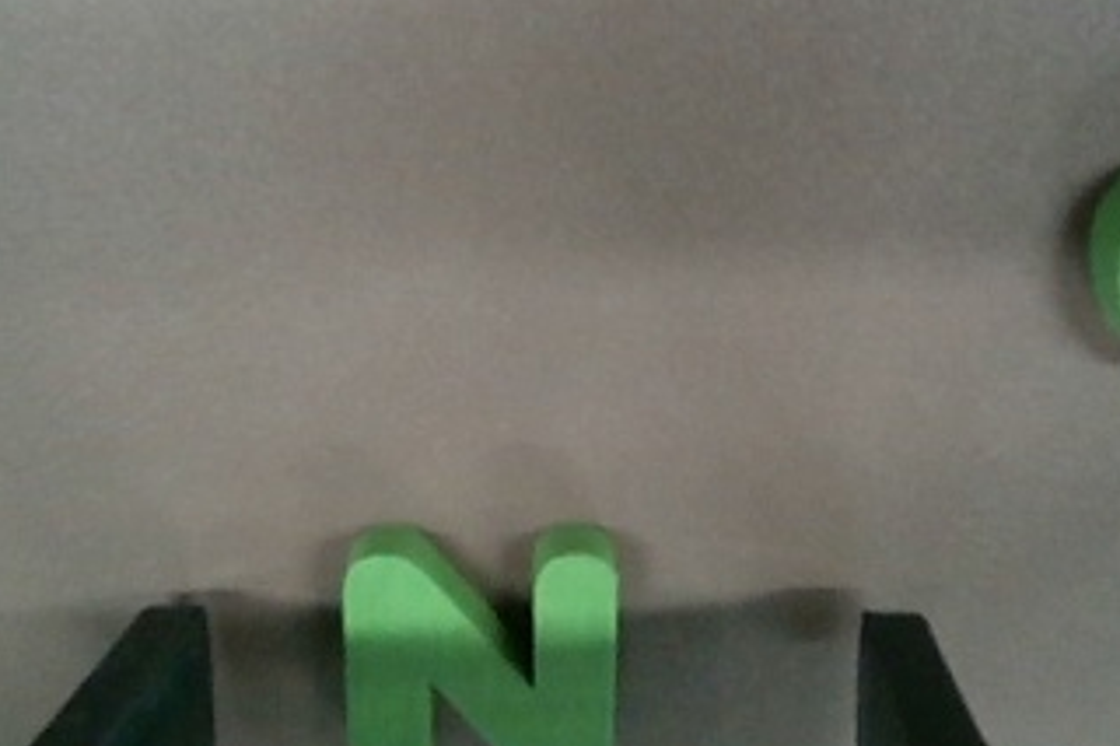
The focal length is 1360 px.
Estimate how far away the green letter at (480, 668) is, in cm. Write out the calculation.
Actual size ≈ 2.9 cm
Opposite edges: (348, 668), (614, 668)
Size in pixels = 614 − 348 = 266 px
Depth = focal length × actual size / size in pixels = 1360 × 2.9 / 266 = 14.8 cm
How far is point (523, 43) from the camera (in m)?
0.139
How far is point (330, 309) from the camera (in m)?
0.145
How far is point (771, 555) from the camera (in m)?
0.153
